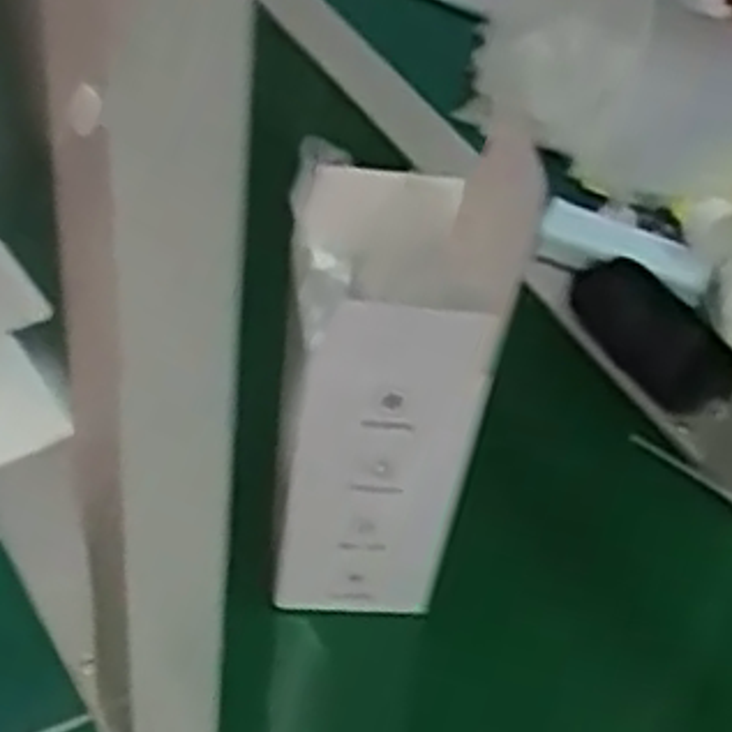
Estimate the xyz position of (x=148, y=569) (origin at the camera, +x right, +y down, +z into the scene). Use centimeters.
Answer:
(-8.8, 8.3, 52.0)

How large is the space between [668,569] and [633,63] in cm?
35.1

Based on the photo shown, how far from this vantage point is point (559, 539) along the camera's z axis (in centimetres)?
72.2

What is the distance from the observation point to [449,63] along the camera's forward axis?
0.943 meters

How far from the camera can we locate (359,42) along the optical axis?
0.941 m

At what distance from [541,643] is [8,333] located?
349mm

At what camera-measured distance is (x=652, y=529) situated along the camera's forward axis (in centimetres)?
69.6

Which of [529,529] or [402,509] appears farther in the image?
[529,529]

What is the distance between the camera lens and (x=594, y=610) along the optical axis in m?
0.722

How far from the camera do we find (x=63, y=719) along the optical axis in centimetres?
54.4

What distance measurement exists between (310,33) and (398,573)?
473mm

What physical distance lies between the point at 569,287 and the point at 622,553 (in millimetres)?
173

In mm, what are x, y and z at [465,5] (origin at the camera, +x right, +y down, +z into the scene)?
(73, -263, 992)

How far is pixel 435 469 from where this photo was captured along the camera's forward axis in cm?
53.5

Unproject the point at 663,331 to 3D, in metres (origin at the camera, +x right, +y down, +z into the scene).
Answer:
(0.171, -0.019, 0.757)

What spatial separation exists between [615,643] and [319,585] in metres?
0.213

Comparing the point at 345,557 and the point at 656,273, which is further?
the point at 656,273

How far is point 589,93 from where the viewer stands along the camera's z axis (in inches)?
34.96

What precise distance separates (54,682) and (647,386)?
0.378 metres

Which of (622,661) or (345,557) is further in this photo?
(622,661)

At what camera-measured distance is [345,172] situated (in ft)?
1.774
